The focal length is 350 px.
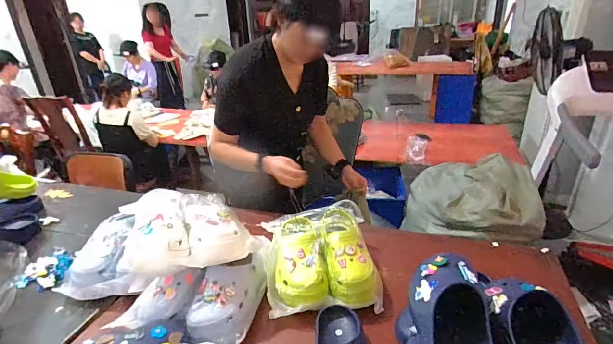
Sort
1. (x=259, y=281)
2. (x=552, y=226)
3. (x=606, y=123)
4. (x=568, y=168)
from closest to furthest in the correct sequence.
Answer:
(x=259, y=281) → (x=606, y=123) → (x=568, y=168) → (x=552, y=226)

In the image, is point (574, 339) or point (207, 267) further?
point (207, 267)

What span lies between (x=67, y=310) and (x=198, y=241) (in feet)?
1.24

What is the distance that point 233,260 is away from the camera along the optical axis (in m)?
0.74

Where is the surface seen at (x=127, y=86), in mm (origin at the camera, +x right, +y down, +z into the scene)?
(-1186, -567, 2344)

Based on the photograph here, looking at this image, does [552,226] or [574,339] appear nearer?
[574,339]

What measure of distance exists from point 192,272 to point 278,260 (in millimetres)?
194

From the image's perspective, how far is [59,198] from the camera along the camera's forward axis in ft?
4.24

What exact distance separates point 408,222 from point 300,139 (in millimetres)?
745

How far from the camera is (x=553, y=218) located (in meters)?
2.16

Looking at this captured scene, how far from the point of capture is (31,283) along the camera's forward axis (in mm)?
858

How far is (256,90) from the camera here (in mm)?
1138

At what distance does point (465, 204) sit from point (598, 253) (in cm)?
61.3

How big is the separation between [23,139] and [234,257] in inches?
64.84

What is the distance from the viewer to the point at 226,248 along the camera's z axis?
748 millimetres

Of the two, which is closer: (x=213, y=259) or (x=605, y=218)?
(x=213, y=259)

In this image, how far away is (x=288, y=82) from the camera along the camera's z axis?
1.16m

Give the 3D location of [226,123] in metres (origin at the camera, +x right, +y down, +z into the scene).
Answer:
(-0.257, -0.158, 1.142)

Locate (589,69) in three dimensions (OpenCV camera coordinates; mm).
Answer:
(1094, -397, 1364)

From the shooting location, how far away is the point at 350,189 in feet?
4.36

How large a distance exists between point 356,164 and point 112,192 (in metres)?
1.54

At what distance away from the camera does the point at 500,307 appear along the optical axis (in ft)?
1.86

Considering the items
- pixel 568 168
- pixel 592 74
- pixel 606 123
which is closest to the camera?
pixel 592 74
